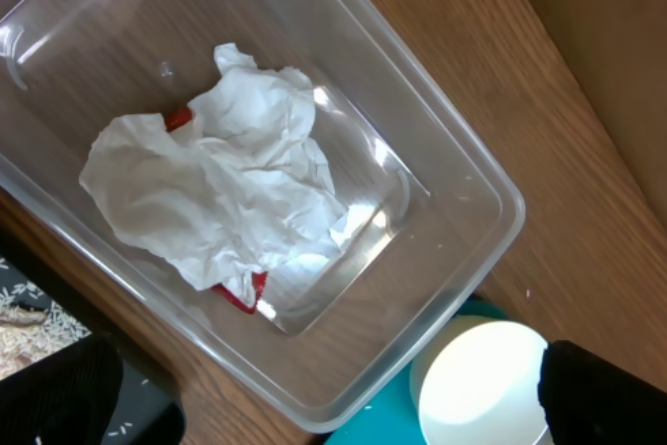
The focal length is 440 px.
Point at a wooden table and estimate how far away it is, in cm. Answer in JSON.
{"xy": [615, 188], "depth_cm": 40.7}
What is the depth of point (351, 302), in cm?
35.2
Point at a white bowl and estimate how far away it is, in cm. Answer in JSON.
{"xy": [481, 384], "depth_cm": 36.8}
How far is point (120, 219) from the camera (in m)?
0.23
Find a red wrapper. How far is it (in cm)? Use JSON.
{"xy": [244, 293], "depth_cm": 27.6}
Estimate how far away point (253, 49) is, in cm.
31.1
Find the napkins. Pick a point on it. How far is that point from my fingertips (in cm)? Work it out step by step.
Where the fingertips would meet: pixel (327, 358), depth ≈ 9.5 cm
Napkins: pixel (222, 172), depth ≈ 27.5 cm
Forward = object depth - fingertip depth = 27.5 - 9.5 = 18.0 cm
Right of the fingertips ≈ -6.7 cm
Down from the fingertips ≈ -5.2 cm
Total distance = sqrt(forward^2 + right^2 + down^2) = sqrt(18.0^2 + (-6.7)^2 + (-5.2)^2) = 19.9 cm
